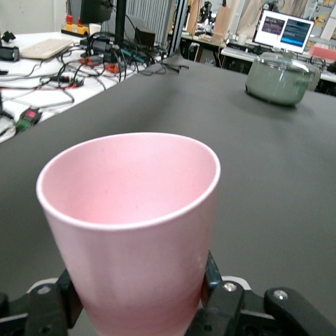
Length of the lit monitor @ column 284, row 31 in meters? 0.51 m.
